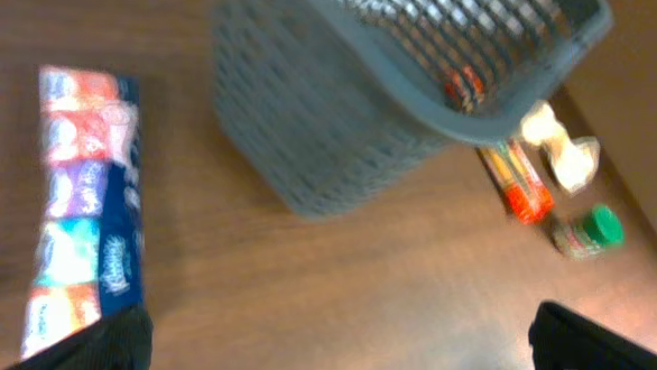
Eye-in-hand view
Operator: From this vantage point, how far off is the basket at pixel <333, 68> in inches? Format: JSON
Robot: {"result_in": 9.3}
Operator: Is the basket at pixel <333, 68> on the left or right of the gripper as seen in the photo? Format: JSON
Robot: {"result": "left"}
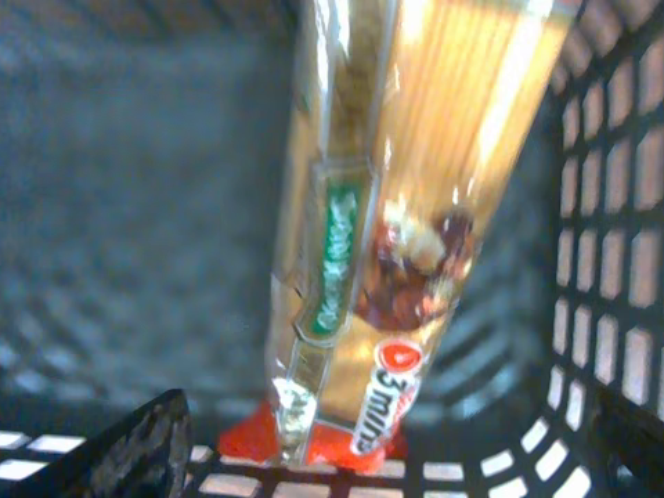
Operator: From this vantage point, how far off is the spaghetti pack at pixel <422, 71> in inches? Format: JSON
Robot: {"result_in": 4.4}
